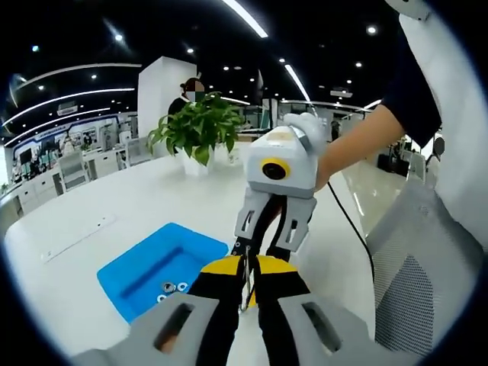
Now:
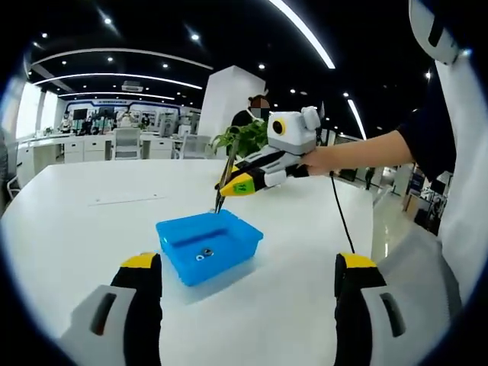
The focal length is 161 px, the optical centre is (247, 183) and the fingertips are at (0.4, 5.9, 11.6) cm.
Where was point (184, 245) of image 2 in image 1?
[136, 288]
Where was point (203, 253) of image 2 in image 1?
[164, 291]
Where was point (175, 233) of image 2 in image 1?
[122, 278]
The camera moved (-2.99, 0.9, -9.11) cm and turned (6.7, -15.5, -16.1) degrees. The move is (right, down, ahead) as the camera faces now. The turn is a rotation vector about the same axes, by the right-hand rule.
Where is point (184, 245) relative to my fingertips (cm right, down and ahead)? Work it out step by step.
In image 1: (136, 288)
Lens distortion: too large to triangulate
Estimated depth ≈ 28.3 cm
Right of the camera ≈ -12.4 cm
Down from the camera ≈ 12.1 cm
From the fingertips = (right, down, depth) - fingertips = (-12.4, 12.1, 28.3) - (0.4, 5.9, 11.6) = (-12.8, 6.2, 16.7) cm
Between the fingers? no
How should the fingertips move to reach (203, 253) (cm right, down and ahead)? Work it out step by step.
In image 1: (164, 291)
Lens distortion: too large to triangulate
Estimated depth ≈ 27.2 cm
Right of the camera ≈ -8.1 cm
Down from the camera ≈ 13.0 cm
From the fingertips = (right, down, depth) - fingertips = (-8.1, 13.0, 27.2) - (0.4, 5.9, 11.6) = (-8.5, 7.1, 15.6) cm
Between the fingers? no
